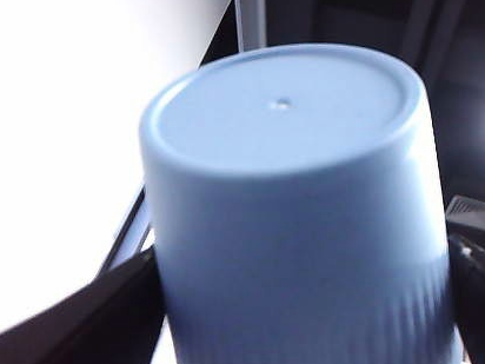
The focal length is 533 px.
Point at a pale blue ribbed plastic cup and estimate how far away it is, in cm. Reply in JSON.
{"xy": [293, 218], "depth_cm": 9.0}
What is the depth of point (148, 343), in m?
0.115
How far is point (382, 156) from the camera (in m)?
0.093
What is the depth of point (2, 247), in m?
1.036
